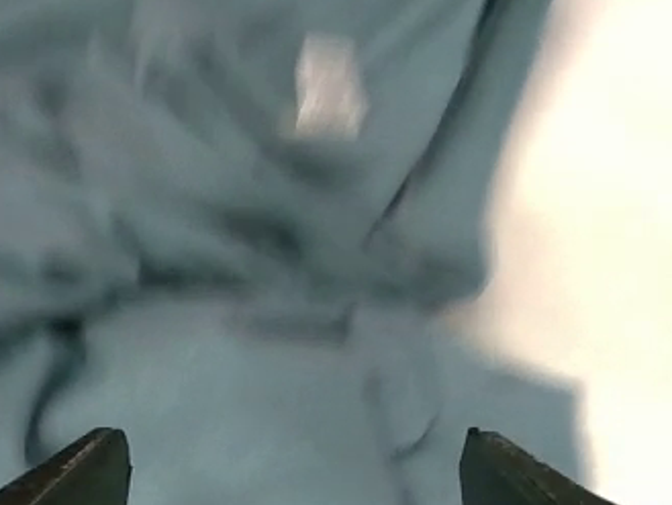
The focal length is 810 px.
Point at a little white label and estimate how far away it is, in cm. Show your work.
Location: (331, 97)
Edges: (297, 87), (362, 87)
Size in pixels = 362 − 297 = 65 px
Physical size ≈ 2.1 cm
Distance from the camera = focal length × physical size ÷ size in pixels = 810 × 2.1 ÷ 65 = 26.2 cm
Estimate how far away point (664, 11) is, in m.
0.249
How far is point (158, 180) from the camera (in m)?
0.229
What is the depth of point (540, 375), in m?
0.258
